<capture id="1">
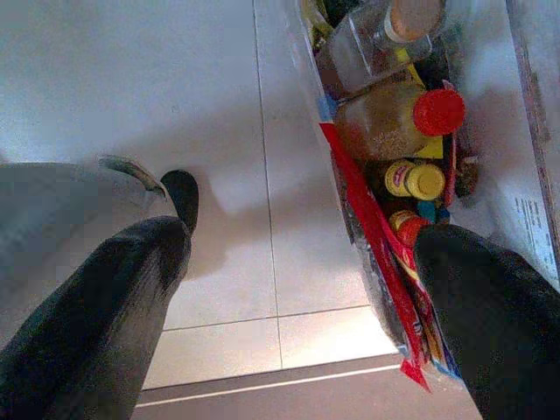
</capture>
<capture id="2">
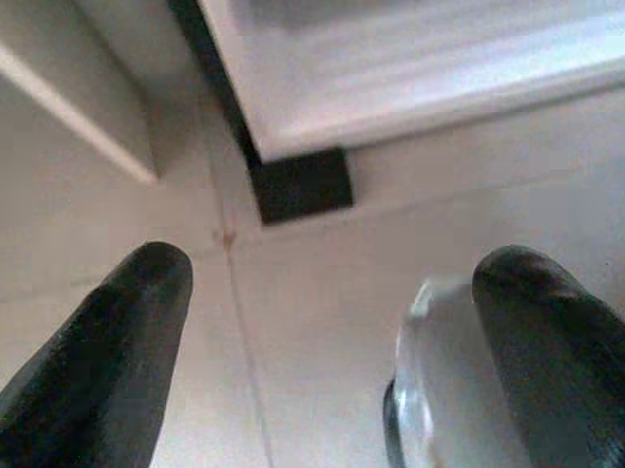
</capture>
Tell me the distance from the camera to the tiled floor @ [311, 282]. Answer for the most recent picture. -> 566 mm.
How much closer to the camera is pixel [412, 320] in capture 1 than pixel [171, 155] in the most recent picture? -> 201 mm.
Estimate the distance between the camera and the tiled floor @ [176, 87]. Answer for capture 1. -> 574 mm.
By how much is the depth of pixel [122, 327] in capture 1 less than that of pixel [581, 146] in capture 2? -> 530 mm.
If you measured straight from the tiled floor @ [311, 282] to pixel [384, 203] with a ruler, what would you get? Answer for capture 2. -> 128 mm.
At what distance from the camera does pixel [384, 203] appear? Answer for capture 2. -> 583 mm.
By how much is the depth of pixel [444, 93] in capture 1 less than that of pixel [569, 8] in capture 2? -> 267 mm.
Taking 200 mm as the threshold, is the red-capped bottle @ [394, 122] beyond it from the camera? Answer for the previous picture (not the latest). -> Yes.
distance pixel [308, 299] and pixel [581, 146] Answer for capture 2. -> 378 mm.
